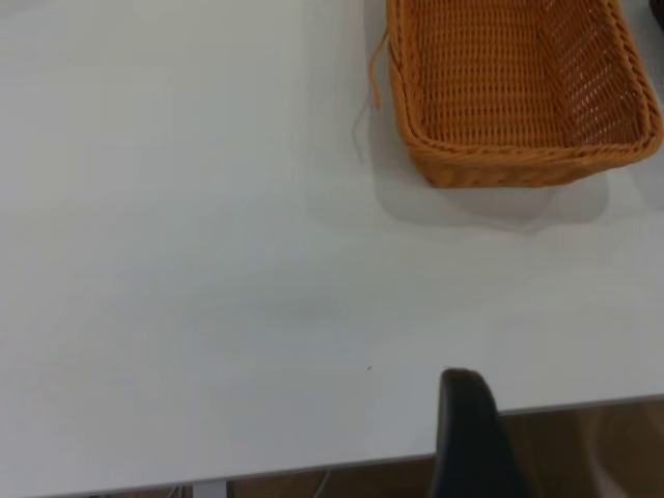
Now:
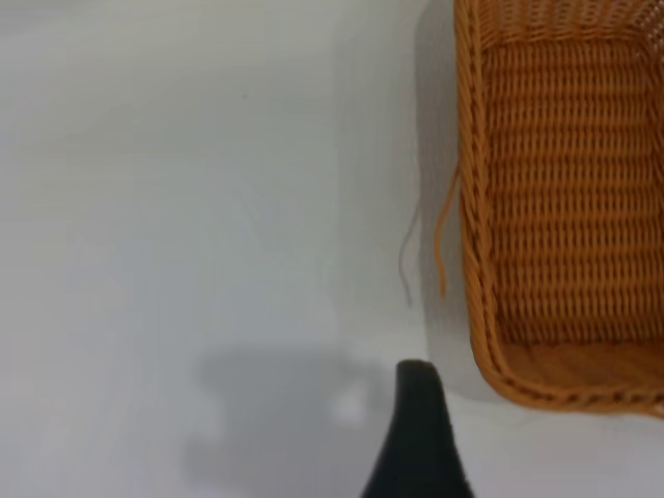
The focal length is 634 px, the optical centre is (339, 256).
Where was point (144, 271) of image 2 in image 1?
[149, 137]
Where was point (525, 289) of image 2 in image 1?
[450, 145]
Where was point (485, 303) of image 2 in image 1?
[406, 102]
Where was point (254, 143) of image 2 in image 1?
[238, 56]
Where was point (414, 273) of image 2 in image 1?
[363, 138]
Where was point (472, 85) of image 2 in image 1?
out of view
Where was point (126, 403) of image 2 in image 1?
[129, 226]
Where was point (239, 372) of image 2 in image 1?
[222, 205]
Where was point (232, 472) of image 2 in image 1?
[215, 274]
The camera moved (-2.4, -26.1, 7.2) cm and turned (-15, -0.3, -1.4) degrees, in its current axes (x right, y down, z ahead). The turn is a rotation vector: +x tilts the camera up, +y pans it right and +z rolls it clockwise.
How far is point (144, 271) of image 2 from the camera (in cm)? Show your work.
In image 1: (149, 137)
Lens distortion: small
Without the rotation = (149, 137) rotated by (15, 0.3, 1.4) degrees = (141, -53)
Shift in y = -53 - 271 = -324 px
Pixels from centre = -53 - 256 = -309 px
Depth = (focal length × move down - pixels from centre × move ahead) / shift = (634 × (-26.1) - (-309) × 7.2) / (-324) = (-16547.4 - (-2224.8)) / (-324) = -14322.6 / (-324) = 44.2 cm
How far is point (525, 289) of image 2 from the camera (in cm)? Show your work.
In image 1: (450, 145)
Lens distortion: small
Without the rotation = (450, 145) rotated by (15, 0.3, 1.4) degrees = (468, -36)
Shift in y = -36 - 289 = -325 px
Pixels from centre = -36 - 256 = -292 px
Depth = (focal length × move down - pixels from centre × move ahead) / shift = (634 × (-26.1) - (-292) × 7.2) / (-325) = (-16547.4 - (-2102.4)) / (-325) = -14445 / (-325) = 44.4 cm
